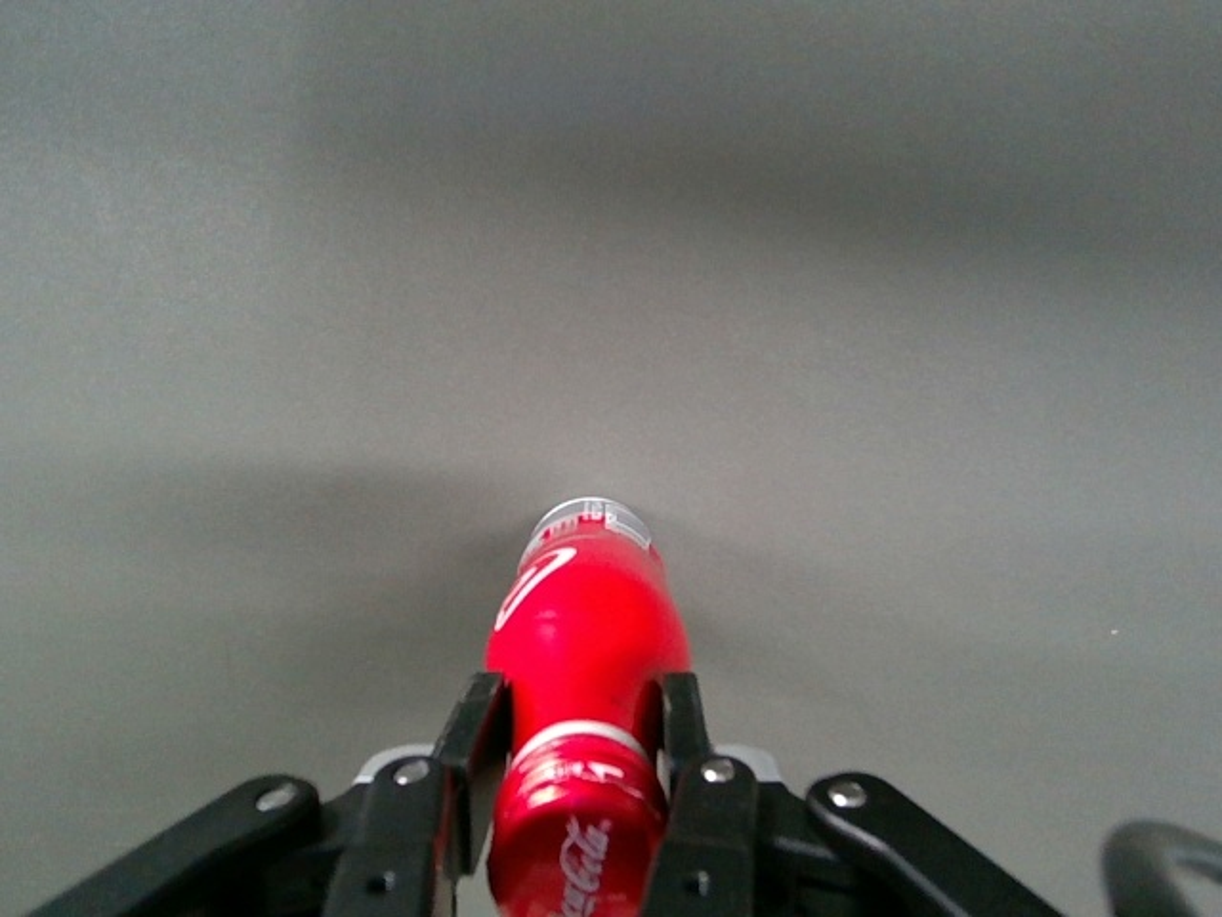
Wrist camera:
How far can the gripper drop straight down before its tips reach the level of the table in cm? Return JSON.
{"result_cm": 12.1}

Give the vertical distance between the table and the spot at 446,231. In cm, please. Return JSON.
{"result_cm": 0.0}

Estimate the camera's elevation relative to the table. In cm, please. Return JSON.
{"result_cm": 26.8}

